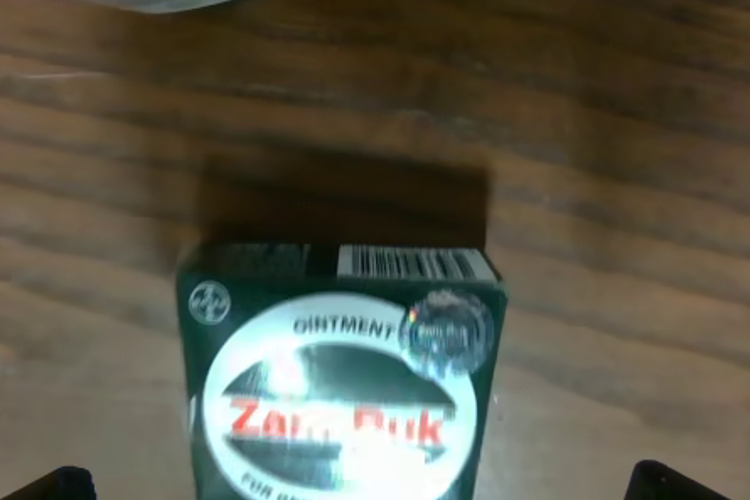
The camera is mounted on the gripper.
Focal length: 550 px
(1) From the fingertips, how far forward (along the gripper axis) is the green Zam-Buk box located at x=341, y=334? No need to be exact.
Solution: 2cm
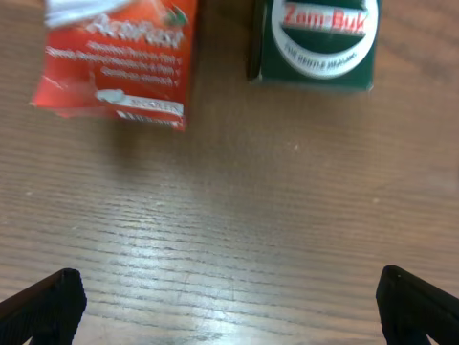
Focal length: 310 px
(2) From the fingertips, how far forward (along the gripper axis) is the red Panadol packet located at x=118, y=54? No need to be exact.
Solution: 7cm
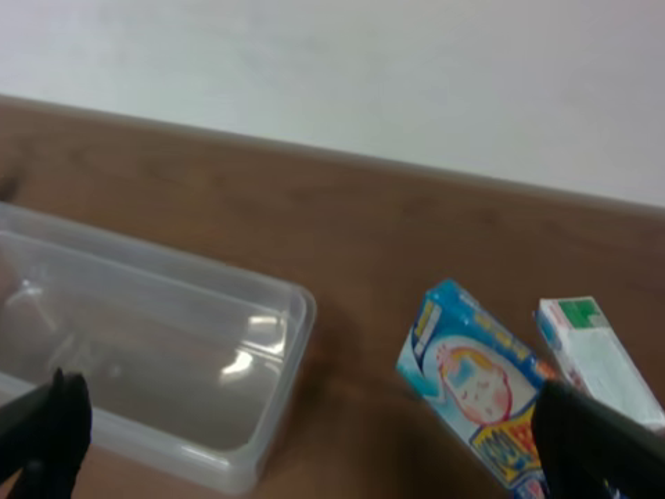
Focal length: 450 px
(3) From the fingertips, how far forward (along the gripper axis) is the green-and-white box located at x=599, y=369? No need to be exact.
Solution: 22cm
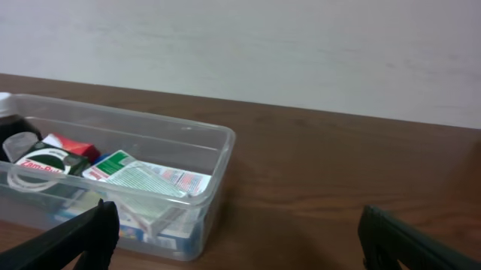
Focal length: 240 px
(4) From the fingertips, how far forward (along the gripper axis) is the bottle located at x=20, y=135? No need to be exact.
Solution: 19cm
